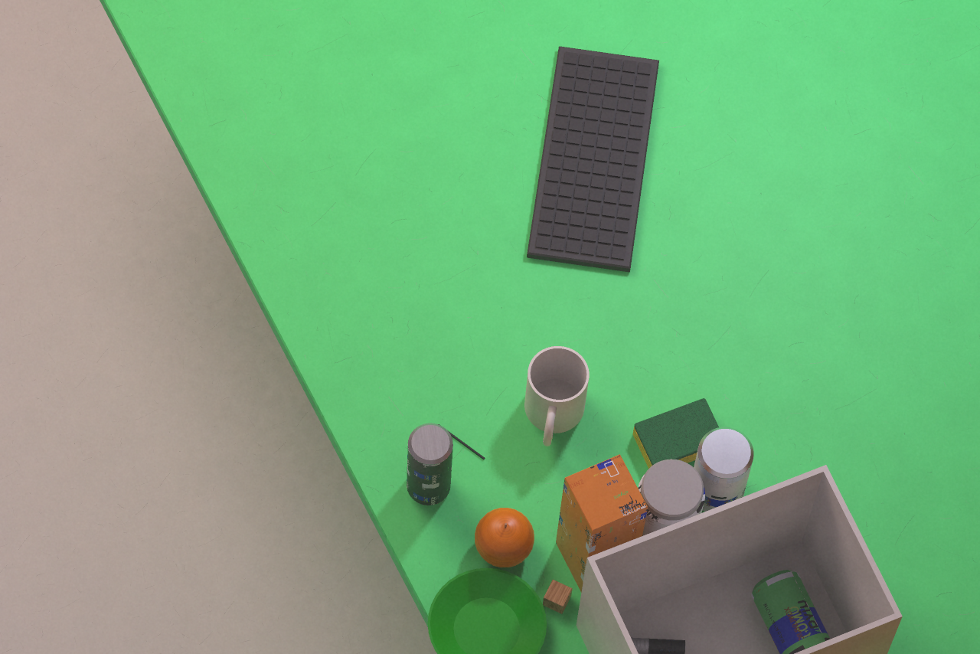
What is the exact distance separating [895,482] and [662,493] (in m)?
0.326

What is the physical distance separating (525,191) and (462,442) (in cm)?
35.5

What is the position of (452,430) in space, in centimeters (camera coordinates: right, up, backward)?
(-4.5, -12.6, -421.0)

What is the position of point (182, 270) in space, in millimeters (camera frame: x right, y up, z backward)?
(-445, 81, -5007)

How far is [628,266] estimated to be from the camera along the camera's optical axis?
14.101ft

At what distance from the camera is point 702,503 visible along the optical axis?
406.8 centimetres

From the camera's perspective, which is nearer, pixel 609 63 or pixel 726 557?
pixel 726 557

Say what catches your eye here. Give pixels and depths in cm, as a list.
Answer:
- battery (659, 645): 407.9 cm
- sponge (674, 433): 418.6 cm

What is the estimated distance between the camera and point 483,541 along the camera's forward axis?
409.2 centimetres

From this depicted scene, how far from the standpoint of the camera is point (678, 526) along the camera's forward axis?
392.9 cm

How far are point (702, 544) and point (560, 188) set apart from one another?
55.7 centimetres

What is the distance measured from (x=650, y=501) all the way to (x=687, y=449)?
0.494 ft

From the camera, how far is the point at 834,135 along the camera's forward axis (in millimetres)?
4402

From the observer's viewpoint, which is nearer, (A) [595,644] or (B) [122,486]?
(A) [595,644]

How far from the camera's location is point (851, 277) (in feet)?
14.164

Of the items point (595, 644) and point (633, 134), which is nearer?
point (595, 644)

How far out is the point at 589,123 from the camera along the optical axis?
4.379 metres

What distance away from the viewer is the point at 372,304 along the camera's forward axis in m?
4.279
